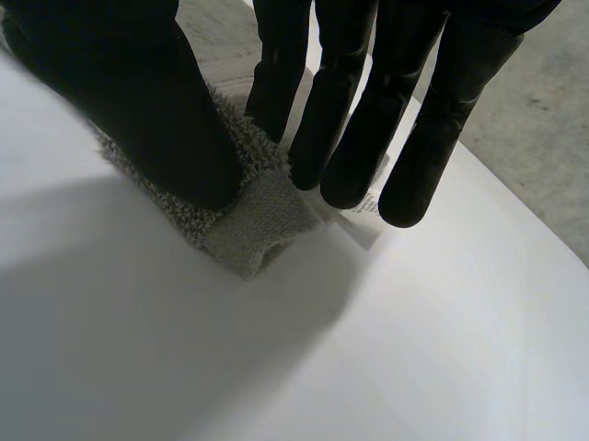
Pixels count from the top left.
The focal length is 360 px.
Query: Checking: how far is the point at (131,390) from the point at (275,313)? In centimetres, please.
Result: 9.4 cm
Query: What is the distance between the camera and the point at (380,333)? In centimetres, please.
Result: 26.9 cm
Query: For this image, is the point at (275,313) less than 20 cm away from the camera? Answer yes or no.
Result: no
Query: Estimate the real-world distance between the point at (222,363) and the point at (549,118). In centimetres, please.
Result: 55.8 cm
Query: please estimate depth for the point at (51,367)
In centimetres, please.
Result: 17.0 cm
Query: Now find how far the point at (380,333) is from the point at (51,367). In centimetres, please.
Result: 20.6 cm
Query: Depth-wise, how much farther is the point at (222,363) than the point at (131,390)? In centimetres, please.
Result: 2.7 cm
